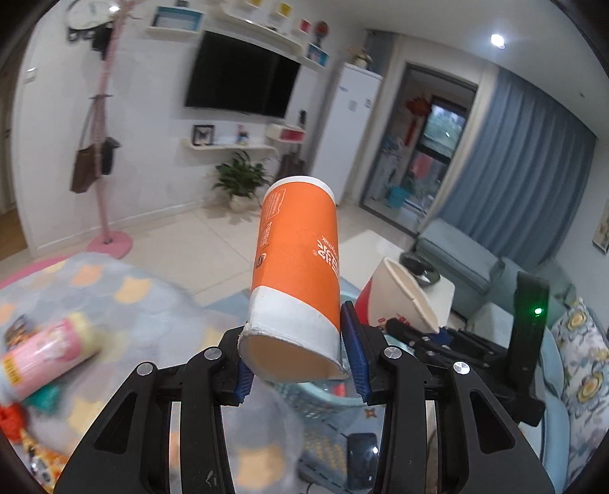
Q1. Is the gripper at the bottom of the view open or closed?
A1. It is closed around a paper cup.

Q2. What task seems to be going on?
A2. Picking up and moving paper cups

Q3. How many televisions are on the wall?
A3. There is one television on the wall.

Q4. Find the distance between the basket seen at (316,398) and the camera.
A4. 1 foot

